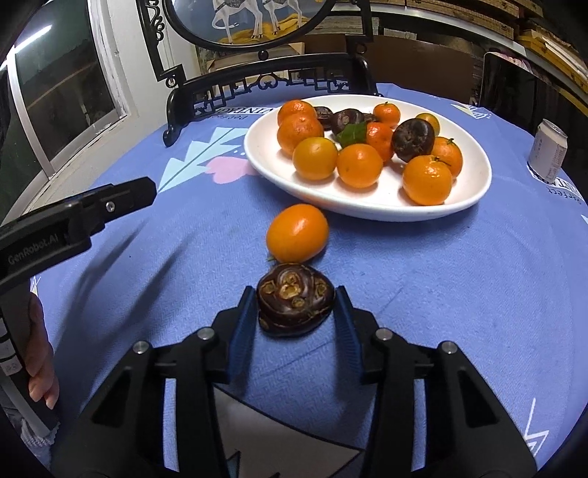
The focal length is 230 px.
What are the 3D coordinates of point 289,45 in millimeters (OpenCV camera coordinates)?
(-24, -930, 828)

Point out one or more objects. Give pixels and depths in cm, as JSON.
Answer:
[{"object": "round table", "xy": [459, 294], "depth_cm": 11.5}, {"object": "loose smooth orange kumquat", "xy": [297, 232], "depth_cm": 12.8}, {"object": "white oval ceramic dish", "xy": [368, 209], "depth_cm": 12.5}]

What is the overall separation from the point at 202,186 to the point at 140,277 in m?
0.115

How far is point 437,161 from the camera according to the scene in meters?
0.136

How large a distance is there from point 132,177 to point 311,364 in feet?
1.140

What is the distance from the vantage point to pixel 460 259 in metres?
0.131

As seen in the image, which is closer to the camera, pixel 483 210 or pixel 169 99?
pixel 483 210

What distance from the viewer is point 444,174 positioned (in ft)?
0.437

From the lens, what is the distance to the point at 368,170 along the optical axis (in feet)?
0.522

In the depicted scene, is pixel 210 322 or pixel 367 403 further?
pixel 210 322

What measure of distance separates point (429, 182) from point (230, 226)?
6.17 inches

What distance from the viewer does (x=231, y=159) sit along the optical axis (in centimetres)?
25.1

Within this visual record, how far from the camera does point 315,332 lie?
118mm

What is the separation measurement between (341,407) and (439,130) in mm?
286

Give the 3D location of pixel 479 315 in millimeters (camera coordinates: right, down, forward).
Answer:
(120, 53, 103)

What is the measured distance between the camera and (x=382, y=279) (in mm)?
133

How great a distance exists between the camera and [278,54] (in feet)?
2.910

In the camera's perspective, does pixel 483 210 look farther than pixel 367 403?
Yes
